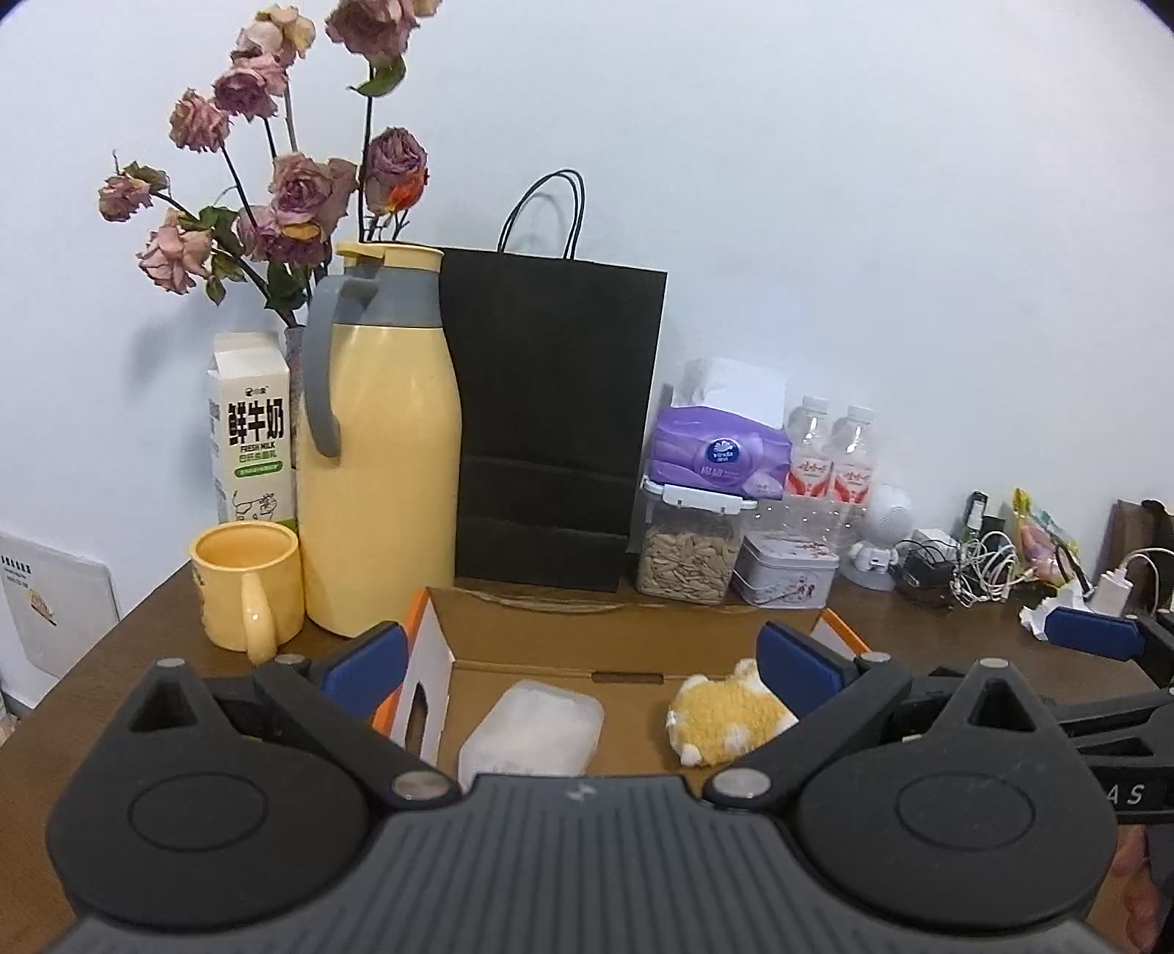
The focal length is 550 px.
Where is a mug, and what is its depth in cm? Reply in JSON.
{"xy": [242, 594], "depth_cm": 33.1}
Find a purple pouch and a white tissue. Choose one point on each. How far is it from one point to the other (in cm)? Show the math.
Purple pouch: pixel (706, 448), depth ≈ 51.5 cm
White tissue: pixel (752, 392), depth ≈ 56.6 cm
Gap in the image plane ≈ 9.2 cm
Depth gap = 56.6 - 51.5 = 5.1 cm
Straight-line distance = sqrt(gap in the image plane^2 + depth gap^2) = sqrt(9.2^2 + 5.1^2) = 10.5 cm
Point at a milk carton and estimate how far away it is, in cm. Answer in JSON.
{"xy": [246, 372], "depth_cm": 42.8}
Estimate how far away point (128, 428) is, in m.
0.594
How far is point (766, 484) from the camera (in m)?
0.515
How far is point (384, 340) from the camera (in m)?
0.371
